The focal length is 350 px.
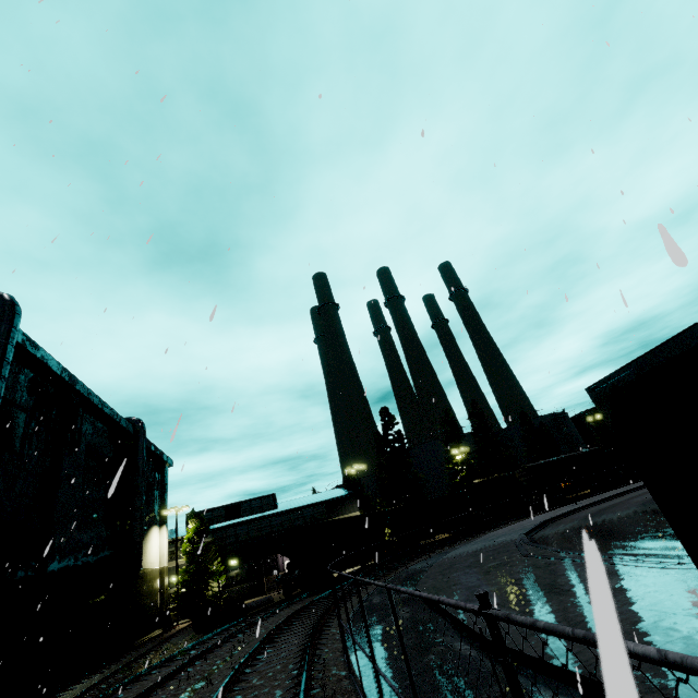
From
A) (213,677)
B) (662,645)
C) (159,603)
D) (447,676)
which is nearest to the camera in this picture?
(662,645)

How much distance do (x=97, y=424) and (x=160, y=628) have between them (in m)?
21.0

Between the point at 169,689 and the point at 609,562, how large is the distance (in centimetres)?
1390

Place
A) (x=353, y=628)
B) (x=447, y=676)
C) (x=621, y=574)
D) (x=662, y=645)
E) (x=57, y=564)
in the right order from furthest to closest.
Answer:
(x=57, y=564) > (x=353, y=628) > (x=621, y=574) > (x=447, y=676) > (x=662, y=645)

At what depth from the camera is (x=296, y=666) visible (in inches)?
357

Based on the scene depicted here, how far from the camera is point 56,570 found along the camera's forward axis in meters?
18.4

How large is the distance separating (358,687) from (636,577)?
7.11 metres

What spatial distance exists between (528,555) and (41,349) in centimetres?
2652

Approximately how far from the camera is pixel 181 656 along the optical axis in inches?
588

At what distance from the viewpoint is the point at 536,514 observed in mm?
37469

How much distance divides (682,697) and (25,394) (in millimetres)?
25958

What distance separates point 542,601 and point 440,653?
302cm

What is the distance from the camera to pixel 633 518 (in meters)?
19.1

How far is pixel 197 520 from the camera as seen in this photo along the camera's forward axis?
37125 millimetres

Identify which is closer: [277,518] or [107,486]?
[107,486]

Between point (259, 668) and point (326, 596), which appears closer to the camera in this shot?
point (259, 668)

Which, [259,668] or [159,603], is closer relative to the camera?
[259,668]

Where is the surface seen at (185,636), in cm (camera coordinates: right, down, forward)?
(-1057, 1863, 2262)

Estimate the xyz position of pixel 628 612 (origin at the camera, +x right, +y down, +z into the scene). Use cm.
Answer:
(537, 506, 670)

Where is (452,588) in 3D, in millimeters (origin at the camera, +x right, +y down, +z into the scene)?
(3911, 9083, 13242)

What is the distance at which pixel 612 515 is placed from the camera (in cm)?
2278

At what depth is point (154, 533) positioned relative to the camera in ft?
113

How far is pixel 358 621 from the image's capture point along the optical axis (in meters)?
13.2
